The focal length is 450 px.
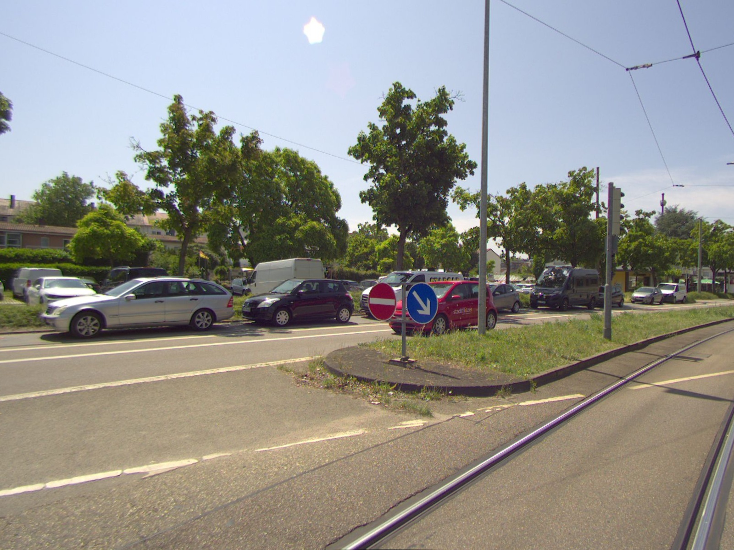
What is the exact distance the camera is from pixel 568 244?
3409 cm

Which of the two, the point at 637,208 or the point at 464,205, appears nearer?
the point at 464,205

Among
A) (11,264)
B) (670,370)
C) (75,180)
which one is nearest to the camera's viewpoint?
(670,370)

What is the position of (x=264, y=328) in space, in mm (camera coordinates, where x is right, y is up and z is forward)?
(-3033, -1533, 13647)

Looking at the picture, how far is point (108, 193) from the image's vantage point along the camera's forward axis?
13.6 metres

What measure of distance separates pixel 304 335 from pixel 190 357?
388 centimetres

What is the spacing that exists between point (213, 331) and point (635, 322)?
12.8m

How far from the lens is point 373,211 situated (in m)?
21.8

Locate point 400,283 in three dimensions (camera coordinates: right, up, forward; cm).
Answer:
(135, -32, 1765)

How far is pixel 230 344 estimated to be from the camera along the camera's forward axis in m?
10.1

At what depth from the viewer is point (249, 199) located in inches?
1528

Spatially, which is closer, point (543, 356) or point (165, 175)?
point (543, 356)

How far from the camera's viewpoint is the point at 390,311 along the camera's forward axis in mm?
7080

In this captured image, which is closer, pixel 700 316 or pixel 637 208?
pixel 700 316

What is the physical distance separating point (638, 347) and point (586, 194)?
2437cm

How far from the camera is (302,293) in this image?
48.2ft

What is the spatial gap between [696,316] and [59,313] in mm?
21824

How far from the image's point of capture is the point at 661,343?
11031 mm

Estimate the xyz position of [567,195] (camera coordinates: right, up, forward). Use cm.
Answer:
(1411, 540, 3108)

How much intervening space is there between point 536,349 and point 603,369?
3.83ft

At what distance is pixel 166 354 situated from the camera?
8.75m

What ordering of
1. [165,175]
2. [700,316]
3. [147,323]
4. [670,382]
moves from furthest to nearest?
[700,316]
[165,175]
[147,323]
[670,382]

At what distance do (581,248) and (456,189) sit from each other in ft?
41.6
